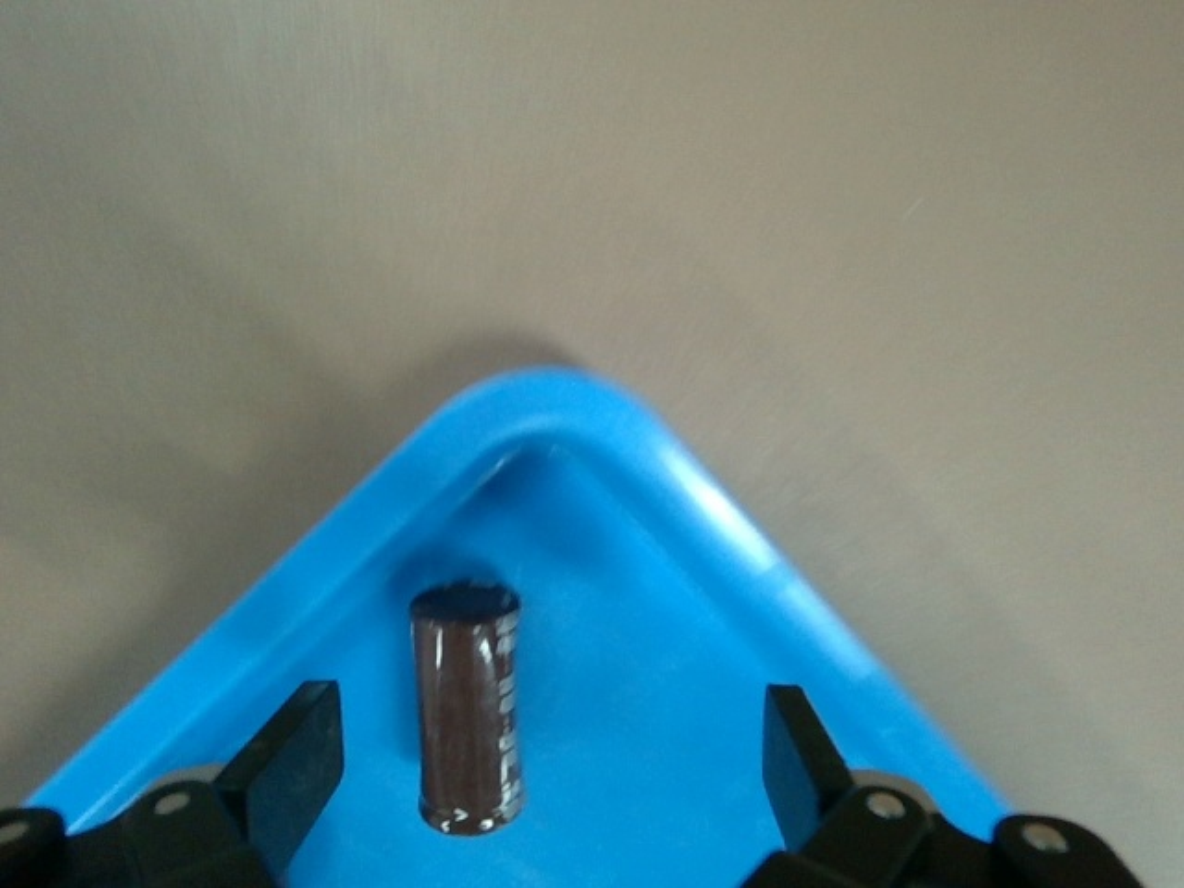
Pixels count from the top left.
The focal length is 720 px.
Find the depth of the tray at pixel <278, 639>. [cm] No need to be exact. Around 17 cm.
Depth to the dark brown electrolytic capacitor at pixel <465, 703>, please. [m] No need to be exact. Roughly 0.19 m.
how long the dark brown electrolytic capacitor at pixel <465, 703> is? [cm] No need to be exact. Probably 7 cm.
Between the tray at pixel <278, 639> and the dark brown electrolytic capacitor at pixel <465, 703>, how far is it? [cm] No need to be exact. Looks like 5 cm.
